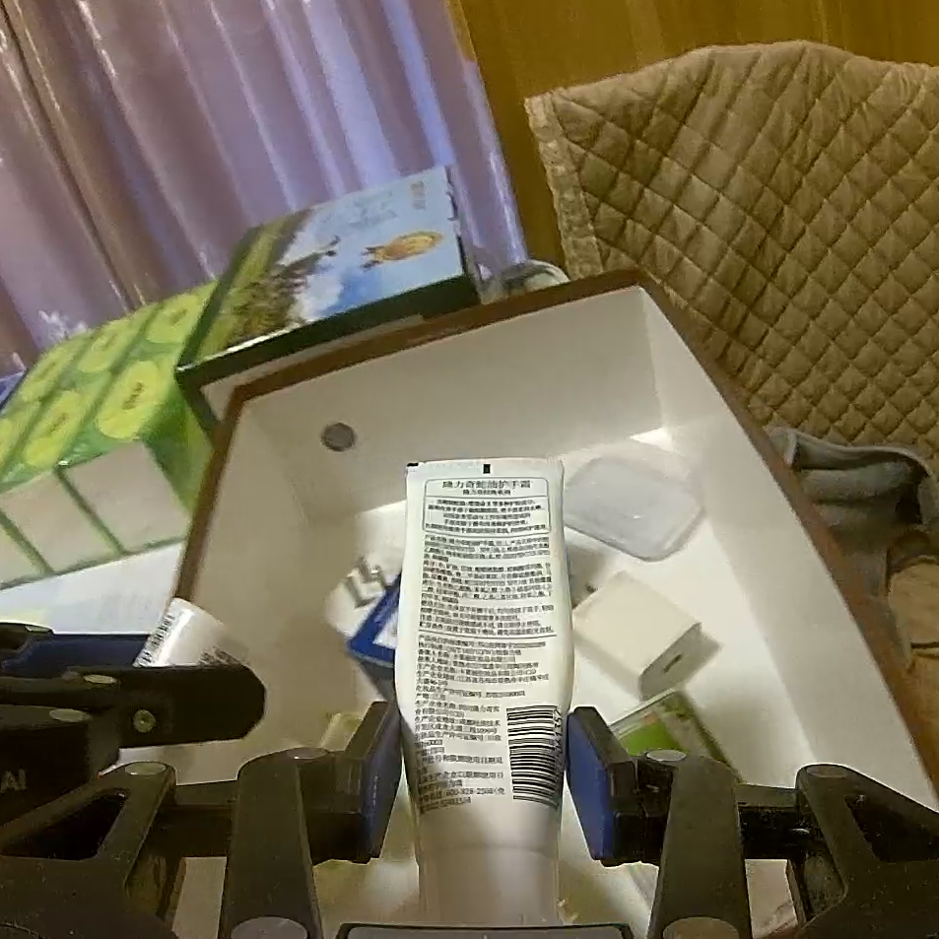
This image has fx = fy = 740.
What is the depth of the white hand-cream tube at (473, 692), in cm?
15.2
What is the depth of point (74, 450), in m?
0.474
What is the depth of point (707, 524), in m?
0.398
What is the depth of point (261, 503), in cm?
40.3
